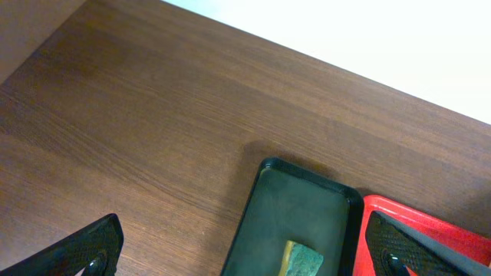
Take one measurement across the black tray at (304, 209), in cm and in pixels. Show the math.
Physical span ≈ 19.0 cm
Edges: (243, 214), (355, 254)
Span in pixels = √((355 − 243)² + (254 − 214)²) = 119 px
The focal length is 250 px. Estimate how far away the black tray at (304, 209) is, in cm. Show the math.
Depth = focal length × physical span / span in pixels = 250 × 19.0 / 119 = 39.9 cm
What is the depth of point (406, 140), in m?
0.53
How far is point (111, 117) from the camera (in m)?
0.47
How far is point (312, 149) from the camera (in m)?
0.49
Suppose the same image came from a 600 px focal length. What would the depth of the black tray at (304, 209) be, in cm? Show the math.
Depth = focal length × physical span / span in pixels = 600 × 19.0 / 119 = 95.8 cm
